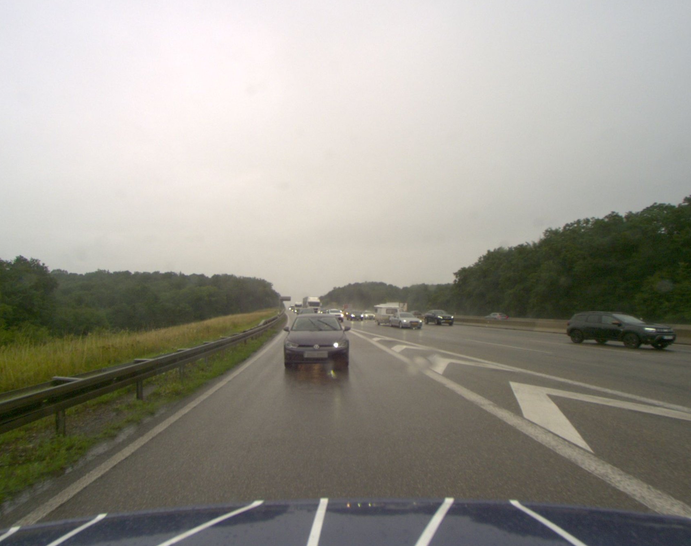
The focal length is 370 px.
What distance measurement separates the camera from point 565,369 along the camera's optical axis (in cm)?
1027

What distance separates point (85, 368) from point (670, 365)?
673 inches

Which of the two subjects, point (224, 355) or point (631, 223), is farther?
point (631, 223)

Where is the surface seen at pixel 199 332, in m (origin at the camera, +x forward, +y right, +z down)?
(22.92, -9.45, 3.85)

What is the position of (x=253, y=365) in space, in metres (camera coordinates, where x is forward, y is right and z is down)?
(10.92, -2.85, 2.84)

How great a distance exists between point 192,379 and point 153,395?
1.40m

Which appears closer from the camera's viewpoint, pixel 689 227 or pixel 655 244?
pixel 689 227

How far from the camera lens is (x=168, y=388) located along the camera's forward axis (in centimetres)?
722

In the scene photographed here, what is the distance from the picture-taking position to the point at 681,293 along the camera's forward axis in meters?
59.6

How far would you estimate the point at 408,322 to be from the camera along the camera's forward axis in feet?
104

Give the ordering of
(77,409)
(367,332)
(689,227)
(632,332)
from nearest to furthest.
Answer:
(77,409) → (632,332) → (367,332) → (689,227)

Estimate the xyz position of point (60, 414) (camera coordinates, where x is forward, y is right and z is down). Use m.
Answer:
(3.83, -3.22, 1.59)

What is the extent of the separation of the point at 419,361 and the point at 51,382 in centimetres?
980

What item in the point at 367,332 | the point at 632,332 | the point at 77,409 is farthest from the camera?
the point at 367,332

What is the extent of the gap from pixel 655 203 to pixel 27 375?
95.2 meters

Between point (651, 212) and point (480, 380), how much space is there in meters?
85.6

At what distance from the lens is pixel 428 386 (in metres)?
7.83

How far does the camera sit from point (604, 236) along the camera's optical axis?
79337 millimetres

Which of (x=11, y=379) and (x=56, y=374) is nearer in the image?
(x=11, y=379)

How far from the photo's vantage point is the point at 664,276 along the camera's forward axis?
63700 mm

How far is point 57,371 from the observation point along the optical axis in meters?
8.90

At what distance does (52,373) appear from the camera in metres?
8.40

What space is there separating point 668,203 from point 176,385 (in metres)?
93.2
